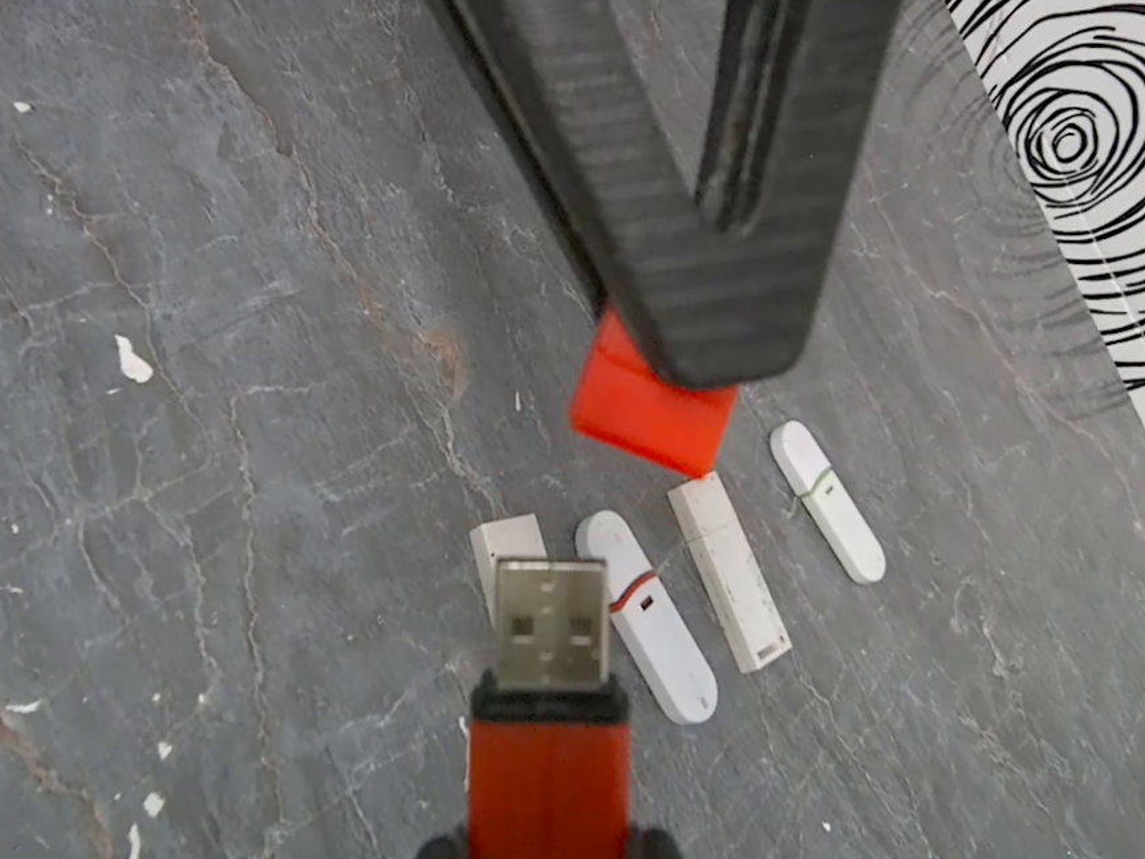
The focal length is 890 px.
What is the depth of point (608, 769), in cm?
9.1
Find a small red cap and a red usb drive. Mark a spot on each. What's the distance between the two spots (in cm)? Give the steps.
Small red cap: at (669, 425), depth ~ 9.9 cm
Red usb drive: at (545, 708), depth ~ 9.1 cm
Offset across the image ~ 3.0 cm
Depth offset = 9.9 - 9.1 = 0.8 cm
Straight-line distance = sqrt(offset across the image**2 + depth offset**2) = sqrt(3.0**2 + 0.8**2) = 3.1 cm
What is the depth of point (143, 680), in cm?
18.3
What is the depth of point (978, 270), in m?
0.46
